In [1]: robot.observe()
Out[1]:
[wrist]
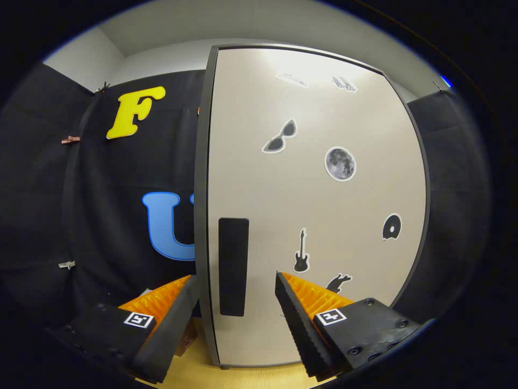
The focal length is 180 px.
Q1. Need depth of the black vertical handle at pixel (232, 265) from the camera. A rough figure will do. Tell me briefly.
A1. Estimated at 180 mm.

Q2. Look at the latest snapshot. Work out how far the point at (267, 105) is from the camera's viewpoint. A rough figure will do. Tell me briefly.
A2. Roughly 192 mm.

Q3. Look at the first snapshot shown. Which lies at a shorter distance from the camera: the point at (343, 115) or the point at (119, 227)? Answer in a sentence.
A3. Pretty sure it's the point at (343, 115).

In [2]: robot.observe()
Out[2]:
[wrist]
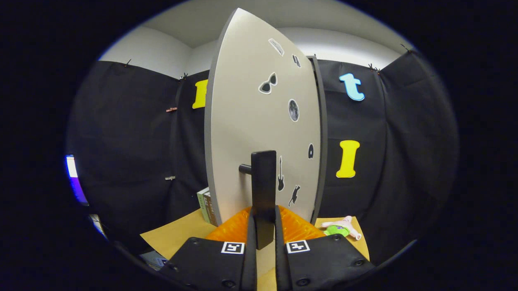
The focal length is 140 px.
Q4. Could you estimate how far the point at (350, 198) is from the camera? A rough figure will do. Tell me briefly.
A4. Estimated at 757 mm.

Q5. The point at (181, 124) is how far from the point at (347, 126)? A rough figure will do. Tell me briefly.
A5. ~1243 mm

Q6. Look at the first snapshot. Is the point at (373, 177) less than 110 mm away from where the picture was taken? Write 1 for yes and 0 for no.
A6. 0

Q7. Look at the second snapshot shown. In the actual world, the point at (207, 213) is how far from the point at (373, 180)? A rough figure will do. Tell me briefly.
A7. Roughly 1115 mm in a straight line.

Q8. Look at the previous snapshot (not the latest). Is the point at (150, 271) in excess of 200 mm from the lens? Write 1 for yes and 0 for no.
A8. 1

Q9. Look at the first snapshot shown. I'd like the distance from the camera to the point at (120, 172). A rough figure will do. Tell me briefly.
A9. Maybe 526 mm.

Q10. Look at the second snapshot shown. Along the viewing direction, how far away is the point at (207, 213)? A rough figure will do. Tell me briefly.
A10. 598 mm.

